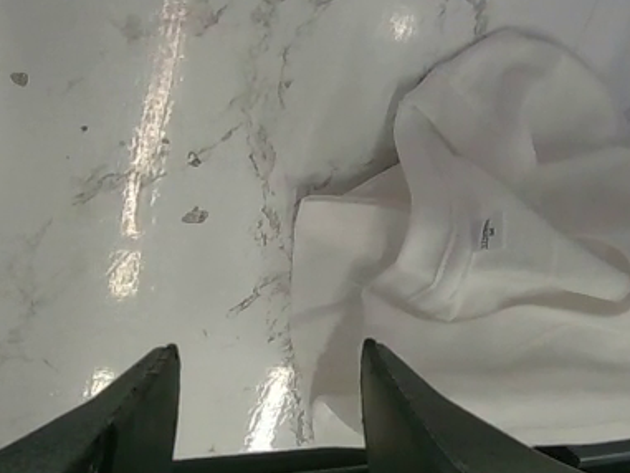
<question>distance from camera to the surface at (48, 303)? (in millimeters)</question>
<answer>approximately 258 mm</answer>
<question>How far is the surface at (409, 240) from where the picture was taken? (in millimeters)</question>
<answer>approximately 254 mm</answer>
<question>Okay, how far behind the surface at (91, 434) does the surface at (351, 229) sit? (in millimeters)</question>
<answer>approximately 207 mm</answer>
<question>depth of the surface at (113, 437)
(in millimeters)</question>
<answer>approximately 87 mm</answer>
